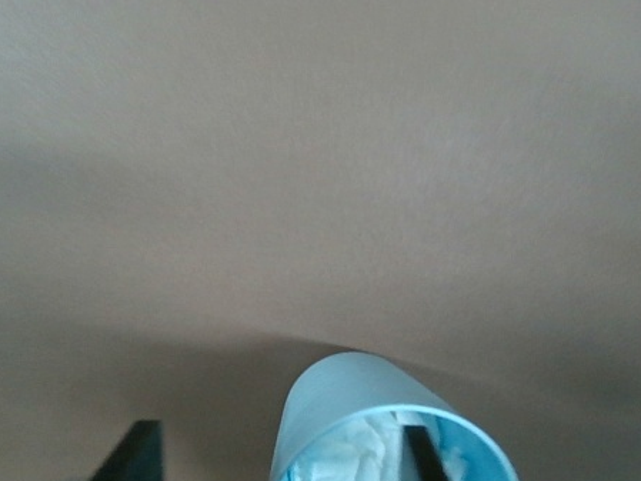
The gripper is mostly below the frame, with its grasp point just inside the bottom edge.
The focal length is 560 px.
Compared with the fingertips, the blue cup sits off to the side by 2.2 cm to the right.
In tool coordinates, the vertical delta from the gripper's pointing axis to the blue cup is 1.8 cm up.
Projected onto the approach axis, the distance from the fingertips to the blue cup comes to 2.1 cm.
